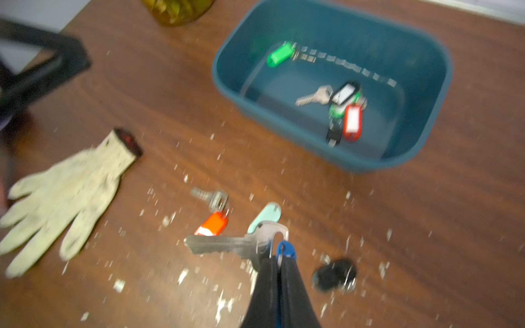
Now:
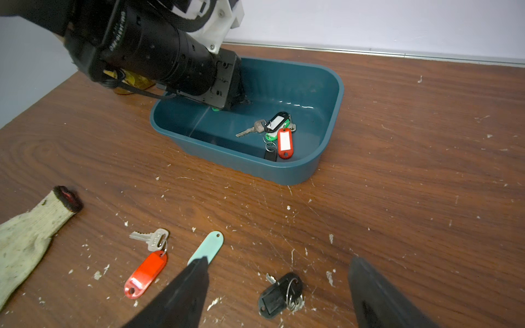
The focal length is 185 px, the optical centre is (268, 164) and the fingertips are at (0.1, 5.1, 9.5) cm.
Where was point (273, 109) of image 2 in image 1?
[341, 74]
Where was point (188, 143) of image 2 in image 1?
[248, 107]
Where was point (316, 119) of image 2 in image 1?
[395, 101]
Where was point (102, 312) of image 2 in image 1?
[174, 254]
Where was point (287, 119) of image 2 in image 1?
[358, 91]
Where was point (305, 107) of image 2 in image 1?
[383, 81]
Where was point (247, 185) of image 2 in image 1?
[306, 163]
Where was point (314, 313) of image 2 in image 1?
[362, 298]
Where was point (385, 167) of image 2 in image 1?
[462, 171]
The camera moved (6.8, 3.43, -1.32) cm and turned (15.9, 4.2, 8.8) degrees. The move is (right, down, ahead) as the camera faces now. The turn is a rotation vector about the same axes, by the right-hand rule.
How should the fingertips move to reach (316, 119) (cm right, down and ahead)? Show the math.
Same point in image 1: (395, 101)
Lens distortion: small
With the camera's turn undone = (395, 101) rotated by (-15.9, -4.2, -8.8) degrees = (363, 140)
Parallax in x = 363 − 316 = 47 px
Pixels from centre = 363 − 268 = 95 px
Depth = (focal length × move right − pixels from centre × move ahead) ÷ parallax = (185 × 6.8 − 95 × (-1.32)) ÷ 47 = (1258 − (-125.4)) ÷ 47 = 1383.4 ÷ 47 = 29.4 cm
Right of the camera ≈ 7.7 cm
Down from the camera ≈ -6.6 cm
From the fingertips = (right, down, depth) − fingertips = (7.7, -6.6, 29.4) − (0.1, 5.1, 9.5) = (7.6, -11.7, 19.9) cm
Would closing now pinch that exact spot? no
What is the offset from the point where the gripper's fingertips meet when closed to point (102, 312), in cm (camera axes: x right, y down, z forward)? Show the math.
Same point in image 1: (174, 254)
Lens distortion: small
With the camera's turn undone = (174, 254) rotated by (-15.9, -4.2, -8.8) degrees = (156, 356)
Parallax in x = 156 − 102 = 54 px
Pixels from centre = 156 − 268 = -112 px
Depth = (focal length × move right − pixels from centre × move ahead) ÷ parallax = (185 × 6.8 − (-112) × (-1.32)) ÷ 54 = (1258 − 147.84) ÷ 54 = 1110.16 ÷ 54 = 20.6 cm
Right of the camera ≈ -18.6 cm
Down from the camera ≈ 15.5 cm
From the fingertips = (right, down, depth) − fingertips = (-18.6, 15.5, 20.6) − (0.1, 5.1, 9.5) = (-18.7, 10.4, 11.1) cm
Would closing now pinch that exact spot? no
